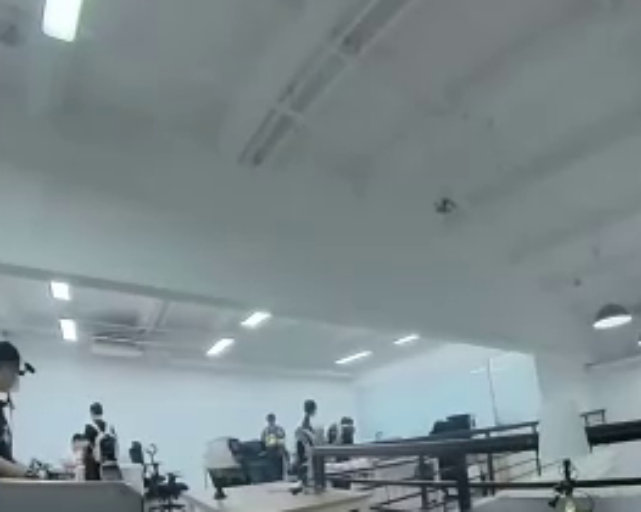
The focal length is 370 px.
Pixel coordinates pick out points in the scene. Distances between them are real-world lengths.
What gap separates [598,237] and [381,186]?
9.523 ft

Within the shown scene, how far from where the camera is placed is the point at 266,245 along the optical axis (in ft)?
9.750

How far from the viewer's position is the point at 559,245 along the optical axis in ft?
13.364

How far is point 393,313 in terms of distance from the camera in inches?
134.73

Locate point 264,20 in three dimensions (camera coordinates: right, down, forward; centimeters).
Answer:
(-37.6, -135.6, 210.9)

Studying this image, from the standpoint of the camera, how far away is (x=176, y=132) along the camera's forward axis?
112.60 inches

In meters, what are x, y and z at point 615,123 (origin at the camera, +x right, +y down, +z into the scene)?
(2.426, -1.312, 2.534)

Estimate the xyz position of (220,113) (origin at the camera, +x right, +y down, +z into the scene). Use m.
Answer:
(-0.728, -1.013, 2.717)

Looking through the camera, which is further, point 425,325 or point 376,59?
point 425,325

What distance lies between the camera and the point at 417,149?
3.157m

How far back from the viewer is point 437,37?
2222mm

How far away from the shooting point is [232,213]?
2905 millimetres

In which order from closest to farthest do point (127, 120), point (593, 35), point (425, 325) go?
point (593, 35) < point (127, 120) < point (425, 325)

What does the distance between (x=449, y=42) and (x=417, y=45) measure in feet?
0.675

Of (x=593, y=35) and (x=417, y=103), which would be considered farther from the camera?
(x=417, y=103)

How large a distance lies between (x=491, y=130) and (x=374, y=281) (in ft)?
5.561

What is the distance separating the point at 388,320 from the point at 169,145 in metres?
2.318

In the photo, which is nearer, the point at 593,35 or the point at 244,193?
the point at 593,35

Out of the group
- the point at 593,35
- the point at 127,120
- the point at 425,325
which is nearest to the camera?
the point at 593,35

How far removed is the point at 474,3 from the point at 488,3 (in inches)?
3.52

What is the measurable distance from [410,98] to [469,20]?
2.374 ft

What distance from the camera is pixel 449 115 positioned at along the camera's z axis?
109.05 inches

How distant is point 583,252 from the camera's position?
13.656ft
